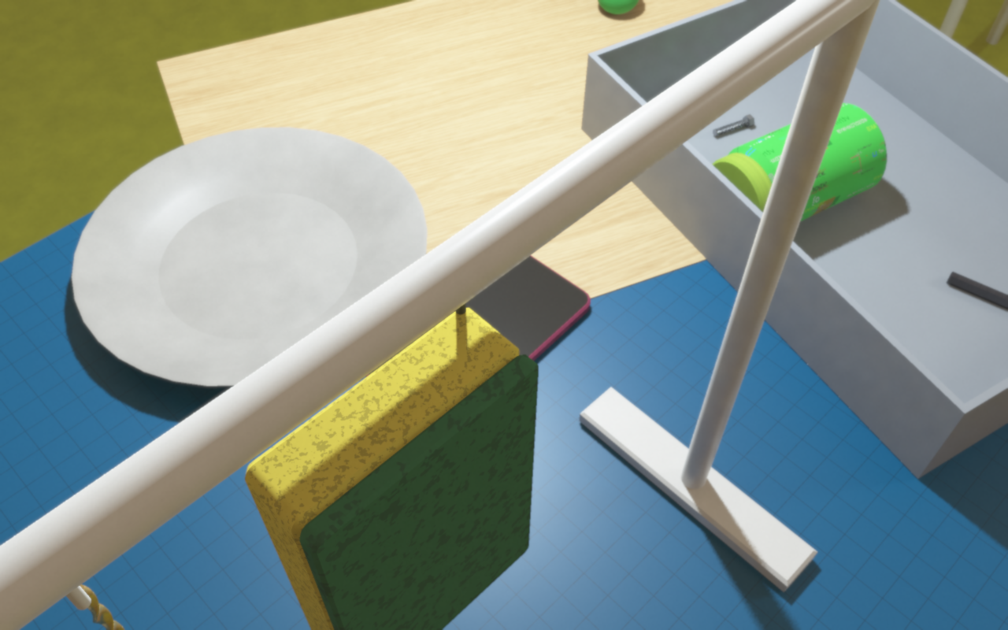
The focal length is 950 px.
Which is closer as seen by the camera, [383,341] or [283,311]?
[383,341]

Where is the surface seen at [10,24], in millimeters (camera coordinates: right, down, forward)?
(-1204, -708, 2307)

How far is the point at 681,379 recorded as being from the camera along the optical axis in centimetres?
63.5

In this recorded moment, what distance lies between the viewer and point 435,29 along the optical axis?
876 mm

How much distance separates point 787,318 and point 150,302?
17.34 inches

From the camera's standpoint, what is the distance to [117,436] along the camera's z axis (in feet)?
1.981

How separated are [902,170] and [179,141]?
5.472ft

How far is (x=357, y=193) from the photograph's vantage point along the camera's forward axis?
725mm

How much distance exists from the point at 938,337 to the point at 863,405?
0.094 metres

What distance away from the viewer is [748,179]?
660 mm

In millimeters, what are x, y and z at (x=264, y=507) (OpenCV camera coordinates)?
(-56, 45, 222)

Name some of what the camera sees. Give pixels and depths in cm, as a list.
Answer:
- sponge (407, 484): 22.2 cm
- plate (241, 250): 69.8 cm

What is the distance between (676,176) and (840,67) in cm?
36.3

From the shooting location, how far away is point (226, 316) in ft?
2.161

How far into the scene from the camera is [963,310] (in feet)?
2.193

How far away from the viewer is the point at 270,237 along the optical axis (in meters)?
0.706

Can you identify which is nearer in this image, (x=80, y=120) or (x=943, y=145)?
(x=943, y=145)

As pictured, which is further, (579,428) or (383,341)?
(579,428)
